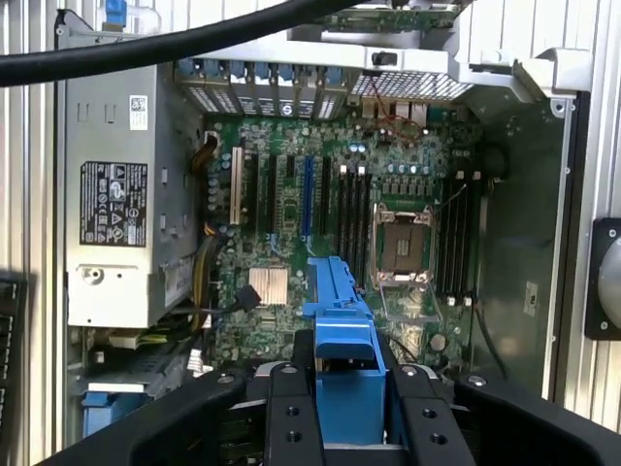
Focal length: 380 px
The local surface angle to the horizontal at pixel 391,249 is 4 degrees.
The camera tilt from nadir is 5 degrees.
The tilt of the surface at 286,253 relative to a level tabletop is 1 degree.
